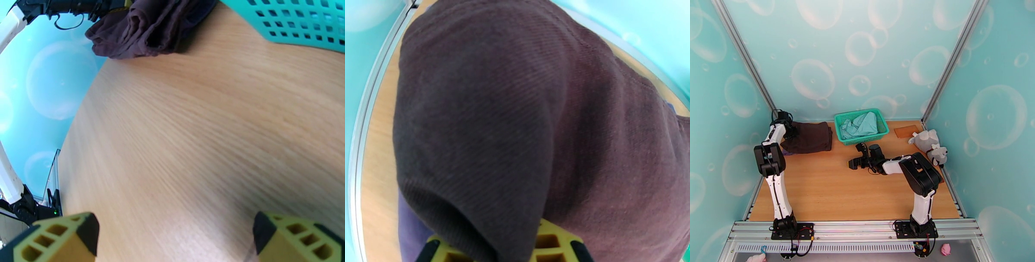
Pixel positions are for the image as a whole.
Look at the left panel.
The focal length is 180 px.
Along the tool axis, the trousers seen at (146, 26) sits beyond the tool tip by 20.4 centimetres.
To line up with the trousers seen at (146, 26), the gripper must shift left.
